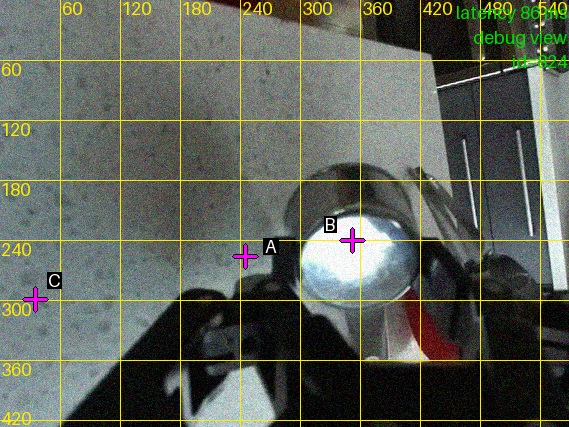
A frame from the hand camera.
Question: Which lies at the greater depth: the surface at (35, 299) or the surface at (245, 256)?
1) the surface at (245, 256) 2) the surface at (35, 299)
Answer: 1

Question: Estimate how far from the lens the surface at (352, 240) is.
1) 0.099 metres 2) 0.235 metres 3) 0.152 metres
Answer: 3

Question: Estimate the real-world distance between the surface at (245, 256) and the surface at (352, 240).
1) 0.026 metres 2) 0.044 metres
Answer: 2

